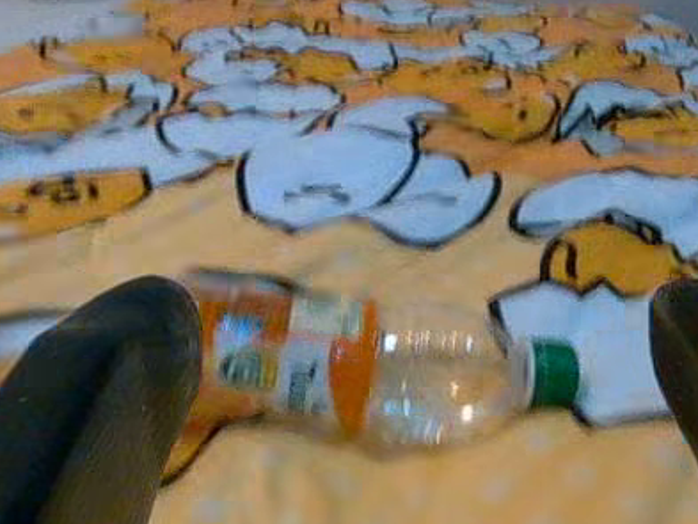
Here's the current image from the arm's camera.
Input: From where the camera stands, is the point at column 50, row 222 or the bottle at column 370, row 361 closer?
Output: the bottle at column 370, row 361
Input: does the point at column 411, row 345 sit further than 0.2 metres away from the lens
Output: yes
Input: Which is more close to camera, the point at column 361, row 169 or the point at column 368, row 398?
Output: the point at column 368, row 398
Input: Estimate the camera's range to the point at column 578, row 238. Use m.
Output: 0.423 metres
